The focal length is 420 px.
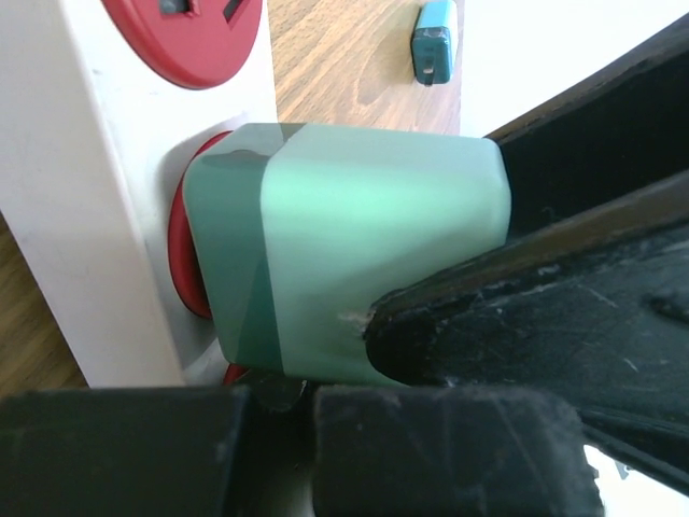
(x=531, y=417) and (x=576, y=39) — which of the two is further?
(x=576, y=39)

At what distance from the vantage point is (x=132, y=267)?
0.07 m

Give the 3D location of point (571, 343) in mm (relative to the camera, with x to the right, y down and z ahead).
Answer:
(24, 8, 45)

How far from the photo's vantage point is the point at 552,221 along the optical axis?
0.08 meters

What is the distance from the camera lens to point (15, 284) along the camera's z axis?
0.08 metres

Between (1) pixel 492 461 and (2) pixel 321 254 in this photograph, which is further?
(2) pixel 321 254

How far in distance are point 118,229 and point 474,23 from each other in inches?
22.99

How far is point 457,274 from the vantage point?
0.165ft

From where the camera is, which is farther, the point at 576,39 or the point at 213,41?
the point at 576,39

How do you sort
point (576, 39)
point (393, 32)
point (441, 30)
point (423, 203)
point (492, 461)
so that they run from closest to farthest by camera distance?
point (492, 461), point (423, 203), point (393, 32), point (441, 30), point (576, 39)

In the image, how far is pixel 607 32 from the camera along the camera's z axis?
19.45 inches

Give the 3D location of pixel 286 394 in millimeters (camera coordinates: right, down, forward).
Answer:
(-10, 22, 72)

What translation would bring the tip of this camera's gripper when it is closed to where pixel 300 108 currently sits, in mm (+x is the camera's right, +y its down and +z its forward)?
(-13, -80, 22)

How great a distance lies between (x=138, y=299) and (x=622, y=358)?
0.07m

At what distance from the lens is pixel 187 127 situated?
0.218 feet

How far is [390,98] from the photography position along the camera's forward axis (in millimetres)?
281

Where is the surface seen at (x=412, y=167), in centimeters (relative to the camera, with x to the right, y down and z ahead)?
(0.8, -1.3, 5.4)

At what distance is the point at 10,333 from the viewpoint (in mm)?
80

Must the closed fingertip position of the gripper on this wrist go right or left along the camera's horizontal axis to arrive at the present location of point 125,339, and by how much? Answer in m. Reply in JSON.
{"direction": "left", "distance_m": 0.034}

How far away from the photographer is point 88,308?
74 mm

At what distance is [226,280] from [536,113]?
2.34 inches

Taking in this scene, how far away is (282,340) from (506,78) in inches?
23.70

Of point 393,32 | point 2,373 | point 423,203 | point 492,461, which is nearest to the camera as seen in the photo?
point 492,461

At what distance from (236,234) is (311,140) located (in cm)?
1.8

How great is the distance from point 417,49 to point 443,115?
0.17m

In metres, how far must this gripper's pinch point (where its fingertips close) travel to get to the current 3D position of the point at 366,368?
0.08

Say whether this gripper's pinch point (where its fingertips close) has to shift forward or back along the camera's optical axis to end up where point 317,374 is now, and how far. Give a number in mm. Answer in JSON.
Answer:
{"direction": "back", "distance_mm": 79}
